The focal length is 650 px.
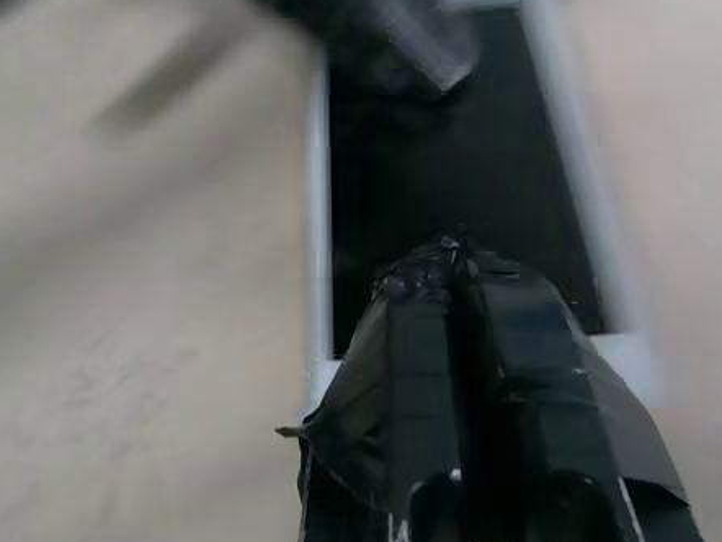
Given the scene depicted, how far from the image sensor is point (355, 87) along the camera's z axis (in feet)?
0.480

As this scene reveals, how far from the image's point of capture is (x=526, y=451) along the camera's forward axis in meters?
0.059

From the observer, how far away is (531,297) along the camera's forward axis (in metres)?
0.076

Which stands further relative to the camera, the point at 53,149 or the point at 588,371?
the point at 53,149

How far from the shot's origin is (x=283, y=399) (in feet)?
0.405

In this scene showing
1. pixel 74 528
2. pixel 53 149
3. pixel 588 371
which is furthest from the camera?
pixel 53 149

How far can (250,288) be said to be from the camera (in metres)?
0.133

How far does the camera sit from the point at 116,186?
14.7cm

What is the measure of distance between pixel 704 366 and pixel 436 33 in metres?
0.082

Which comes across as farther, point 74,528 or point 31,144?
point 31,144

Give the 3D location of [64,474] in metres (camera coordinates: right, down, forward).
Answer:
(-0.055, 0.037, 0.123)

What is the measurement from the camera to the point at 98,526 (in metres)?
0.118

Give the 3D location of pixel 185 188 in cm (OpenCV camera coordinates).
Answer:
(-3.9, -1.9, 14.5)

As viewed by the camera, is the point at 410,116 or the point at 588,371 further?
the point at 410,116

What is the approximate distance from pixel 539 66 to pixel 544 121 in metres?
0.016

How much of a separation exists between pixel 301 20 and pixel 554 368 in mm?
91

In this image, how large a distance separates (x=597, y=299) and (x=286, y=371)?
6.1cm

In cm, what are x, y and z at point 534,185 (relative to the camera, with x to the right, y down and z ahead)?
(3.7, -1.8, 13.4)

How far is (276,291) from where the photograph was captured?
0.434 ft

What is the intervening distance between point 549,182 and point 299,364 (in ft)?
0.210

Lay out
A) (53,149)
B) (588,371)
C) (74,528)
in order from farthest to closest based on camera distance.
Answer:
(53,149), (74,528), (588,371)

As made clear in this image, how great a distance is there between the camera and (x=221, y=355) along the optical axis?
128 mm

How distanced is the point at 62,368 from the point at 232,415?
3.7 centimetres
